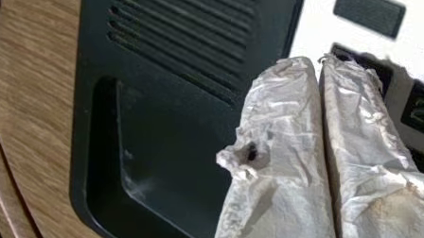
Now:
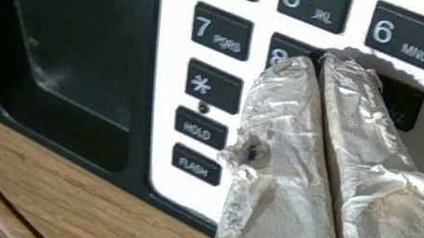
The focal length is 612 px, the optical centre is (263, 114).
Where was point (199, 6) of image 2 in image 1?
hidden
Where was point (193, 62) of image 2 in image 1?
hidden
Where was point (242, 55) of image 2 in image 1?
hidden
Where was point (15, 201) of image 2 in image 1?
out of view
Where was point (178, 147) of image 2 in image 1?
out of view
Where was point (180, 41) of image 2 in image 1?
hidden
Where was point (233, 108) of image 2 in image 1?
out of view
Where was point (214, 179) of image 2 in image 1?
out of view
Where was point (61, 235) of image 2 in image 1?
out of view
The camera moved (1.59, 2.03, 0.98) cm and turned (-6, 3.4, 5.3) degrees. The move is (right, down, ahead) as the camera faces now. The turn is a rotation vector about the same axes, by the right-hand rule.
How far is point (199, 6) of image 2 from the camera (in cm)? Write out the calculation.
Same point in image 1: hidden, so can't triangulate
Depth by eye ~ 14.3 cm
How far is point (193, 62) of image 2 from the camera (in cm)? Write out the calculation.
Same point in image 1: hidden, so can't triangulate
Depth by eye ~ 15.1 cm
